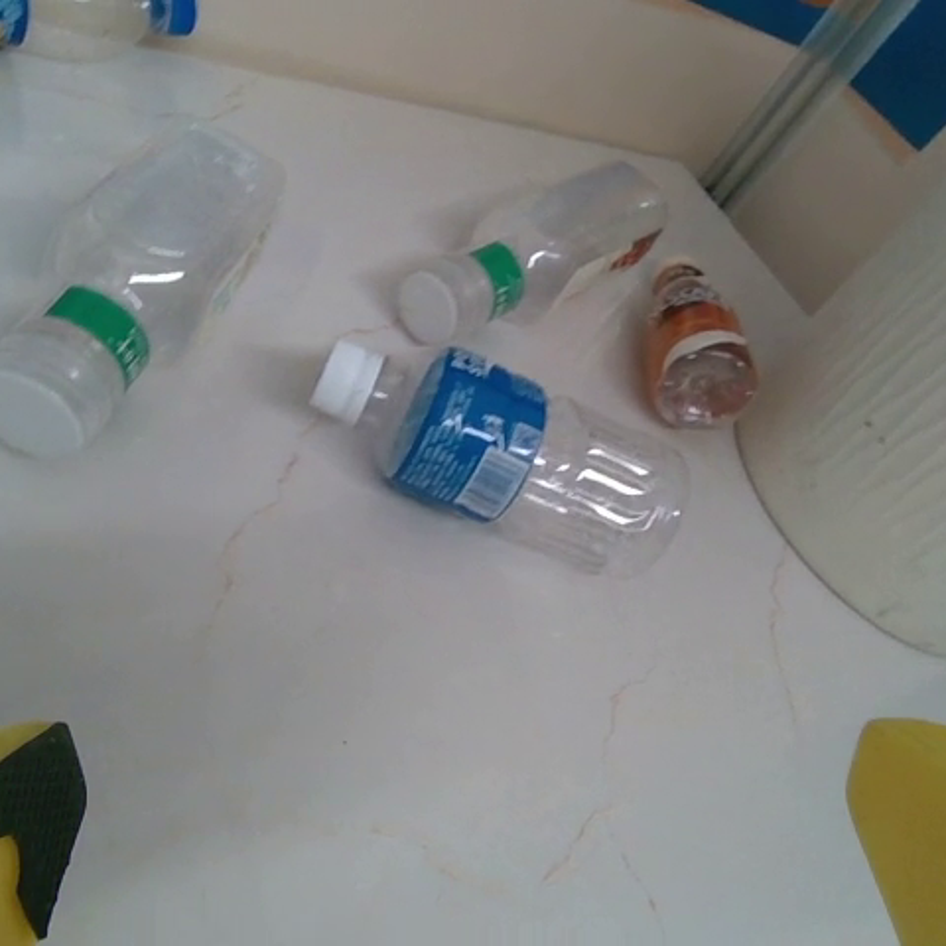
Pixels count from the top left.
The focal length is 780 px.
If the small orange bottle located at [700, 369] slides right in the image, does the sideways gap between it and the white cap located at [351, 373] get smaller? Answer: no
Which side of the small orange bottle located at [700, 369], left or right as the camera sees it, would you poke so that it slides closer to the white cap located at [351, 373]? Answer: right
